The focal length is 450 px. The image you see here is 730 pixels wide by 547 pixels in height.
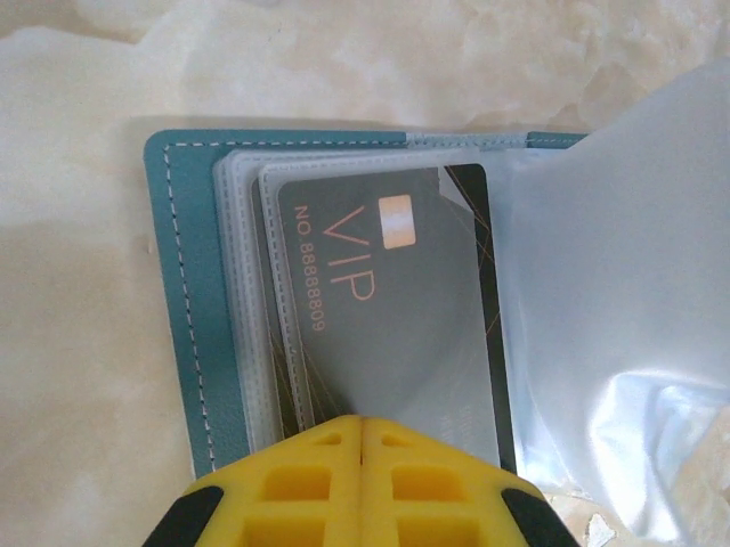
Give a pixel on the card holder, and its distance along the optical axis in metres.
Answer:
(188, 296), 0.088 metres

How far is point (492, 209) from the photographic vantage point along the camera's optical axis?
0.114 m

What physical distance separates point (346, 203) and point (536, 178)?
5.5 centimetres

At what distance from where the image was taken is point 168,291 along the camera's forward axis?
0.088m

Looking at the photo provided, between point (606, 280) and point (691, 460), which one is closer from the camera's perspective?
point (606, 280)

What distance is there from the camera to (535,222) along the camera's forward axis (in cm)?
11.4

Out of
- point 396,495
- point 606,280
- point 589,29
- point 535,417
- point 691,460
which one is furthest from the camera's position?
point 691,460

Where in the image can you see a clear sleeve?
(265,343)

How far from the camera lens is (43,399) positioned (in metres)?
0.078

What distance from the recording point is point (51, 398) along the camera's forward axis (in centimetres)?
7.9

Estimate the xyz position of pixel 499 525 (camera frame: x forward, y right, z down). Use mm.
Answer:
(56, 18, 31)

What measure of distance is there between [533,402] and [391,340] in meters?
0.049

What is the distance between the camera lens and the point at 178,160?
8.9 cm

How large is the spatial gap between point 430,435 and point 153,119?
0.091m

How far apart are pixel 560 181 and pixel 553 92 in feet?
0.182

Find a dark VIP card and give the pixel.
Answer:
(388,331)

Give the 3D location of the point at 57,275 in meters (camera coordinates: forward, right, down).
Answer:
(0.080, -0.054, 0.000)

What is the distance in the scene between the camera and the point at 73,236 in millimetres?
81

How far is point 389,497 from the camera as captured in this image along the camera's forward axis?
6.2 centimetres

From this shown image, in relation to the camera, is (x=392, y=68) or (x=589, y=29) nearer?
(x=392, y=68)
